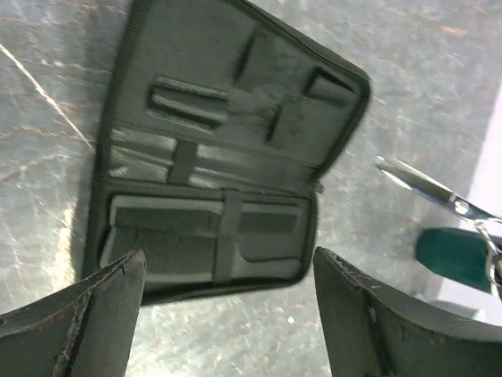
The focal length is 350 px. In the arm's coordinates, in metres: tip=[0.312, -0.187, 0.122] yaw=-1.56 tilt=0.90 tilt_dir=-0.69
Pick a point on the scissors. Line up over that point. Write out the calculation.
Scissors: pixel (481, 217)
Where the gripper would land: (135, 218)
Offset right in the picture ≈ 0.199 m
Offset up in the picture ≈ -0.008 m
Picture right, in the arm's axes = (cos(yaw), sin(yaw)) = (cos(-1.56), sin(-1.56)) = (0.011, -1.000)
Picture up, in the arm's axes = (-sin(yaw), cos(yaw)) = (1.000, 0.011)
Move = offset right × picture right + offset up × picture up = 0.199 × (0.011, -1.000) + (-0.008) × (1.000, 0.011) = (-0.006, -0.199) m
Target = tip + move = (0.312, -0.187) + (-0.006, -0.199) = (0.306, -0.386) m
Length of the move = √((-0.006)² + (-0.199)²) = 0.199 m
Lined up already (within 0.02 m)? 0.199 ≥ 0.02, so no
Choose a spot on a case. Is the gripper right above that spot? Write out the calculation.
Case: pixel (230, 111)
Where the gripper would land: (135, 218)
Offset right in the picture ≈ 0.074 m
Offset up in the picture ≈ 0.066 m
Picture right, in the arm's axes = (cos(yaw), sin(yaw)) = (cos(-1.56), sin(-1.56)) = (0.011, -1.000)
Picture up, in the arm's axes = (-sin(yaw), cos(yaw)) = (1.000, 0.011)
Move = offset right × picture right + offset up × picture up = 0.074 × (0.011, -1.000) + 0.066 × (1.000, 0.011) = (0.067, -0.073) m
Target = tip + move = (0.312, -0.187) + (0.067, -0.073) = (0.379, -0.260) m
Length of the move = √(0.067² + (-0.073)²) = 0.099 m
Lined up (within 0.02 m)? 0.099 ≥ 0.02, so no
